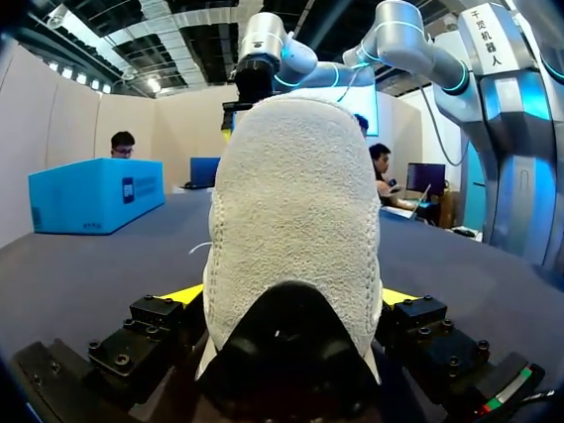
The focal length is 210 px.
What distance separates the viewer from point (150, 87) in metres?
4.067

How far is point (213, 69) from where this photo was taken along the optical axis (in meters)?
4.209

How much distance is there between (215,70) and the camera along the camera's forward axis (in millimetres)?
4247

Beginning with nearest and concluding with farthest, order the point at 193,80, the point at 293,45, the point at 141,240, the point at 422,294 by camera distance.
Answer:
1. the point at 422,294
2. the point at 141,240
3. the point at 293,45
4. the point at 193,80

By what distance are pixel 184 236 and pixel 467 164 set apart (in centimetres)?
266.9

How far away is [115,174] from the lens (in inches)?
12.32

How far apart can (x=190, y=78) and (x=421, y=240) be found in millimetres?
5814

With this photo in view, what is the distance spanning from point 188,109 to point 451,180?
3.470 metres

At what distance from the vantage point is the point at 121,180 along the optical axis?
1.117 ft

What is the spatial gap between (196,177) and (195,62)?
4.009 m

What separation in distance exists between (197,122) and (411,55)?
2.382 meters

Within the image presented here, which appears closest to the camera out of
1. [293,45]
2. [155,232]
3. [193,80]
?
[155,232]

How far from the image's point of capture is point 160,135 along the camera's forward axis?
2.215 metres

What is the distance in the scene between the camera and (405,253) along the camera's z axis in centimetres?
24.4

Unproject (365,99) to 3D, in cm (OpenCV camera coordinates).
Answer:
(72.6, -98.6, 155.0)

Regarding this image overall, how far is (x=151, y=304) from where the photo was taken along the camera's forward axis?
0.066 m

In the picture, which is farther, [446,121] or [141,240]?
[446,121]

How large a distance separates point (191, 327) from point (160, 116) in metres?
2.883

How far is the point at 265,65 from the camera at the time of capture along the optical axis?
0.315 meters

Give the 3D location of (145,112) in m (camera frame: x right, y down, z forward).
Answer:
(-1.747, -1.239, 2.022)

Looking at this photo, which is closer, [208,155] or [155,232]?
[155,232]

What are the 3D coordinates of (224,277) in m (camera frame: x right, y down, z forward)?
(-0.018, 0.020, 0.060)

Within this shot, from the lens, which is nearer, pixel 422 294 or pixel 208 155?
pixel 422 294
